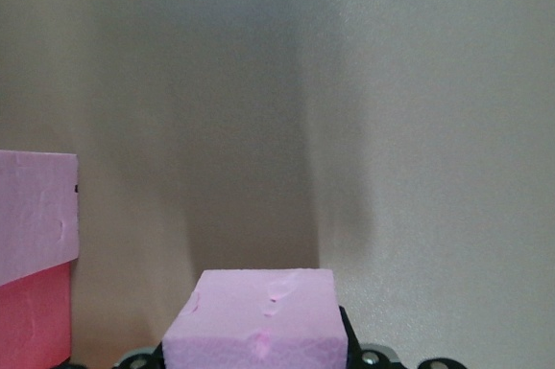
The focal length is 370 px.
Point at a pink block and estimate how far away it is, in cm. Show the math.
Pixel: (255, 342)
Edge pixels: (162, 342), (347, 342)
Size in the image = 347 − 162 = 185 px
Actual size ≈ 5.5 cm
Depth = focal length × actual size ÷ size in the image = 370 × 5.5 ÷ 185 = 11.0 cm
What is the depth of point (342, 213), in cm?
19.7
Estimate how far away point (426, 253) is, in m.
0.196
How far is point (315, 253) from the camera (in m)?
0.200
